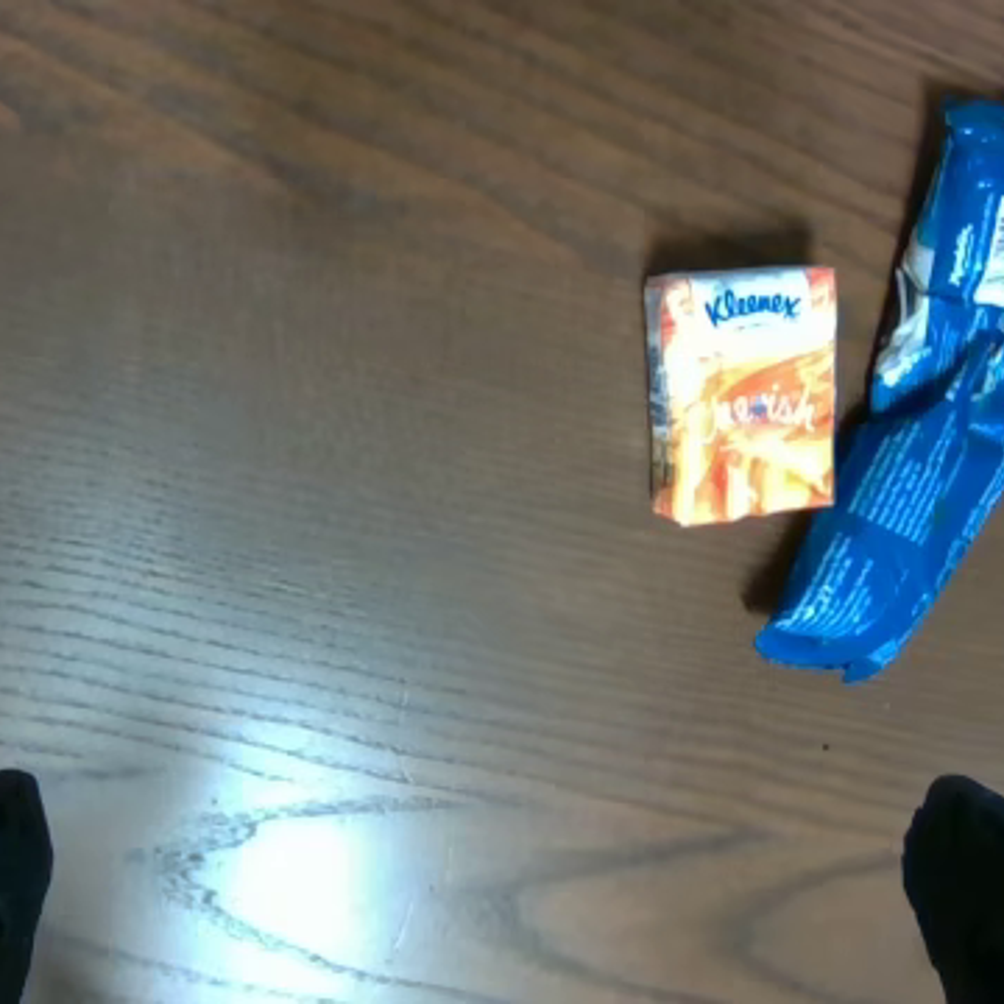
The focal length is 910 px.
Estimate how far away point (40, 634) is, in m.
0.269
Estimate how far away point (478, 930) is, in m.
0.324
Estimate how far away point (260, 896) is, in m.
0.304
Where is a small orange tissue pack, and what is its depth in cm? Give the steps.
Position in the image: (740, 324)
Opposite edges: (739, 272), (749, 514)
Size in pixels = sqrt((749 - 739)**2 + (514 - 272)**2) = 242 px
Physical size ~ 7.2 cm
Depth = focal length * physical size / size in pixels = 910 * 7.2 / 242 = 27.1 cm
